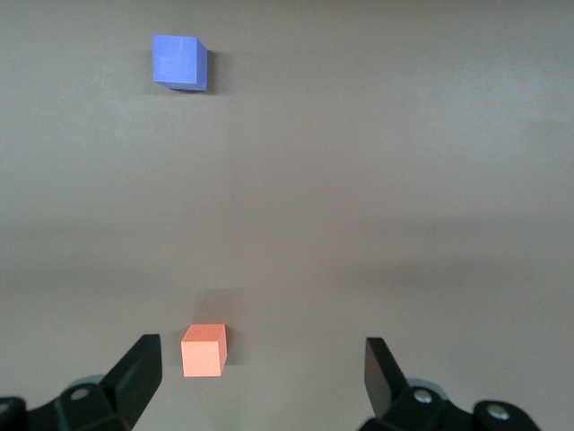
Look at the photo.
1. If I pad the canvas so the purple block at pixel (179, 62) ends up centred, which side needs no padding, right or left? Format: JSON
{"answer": "right"}
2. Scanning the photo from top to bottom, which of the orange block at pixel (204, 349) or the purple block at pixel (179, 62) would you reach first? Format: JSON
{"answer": "the purple block"}
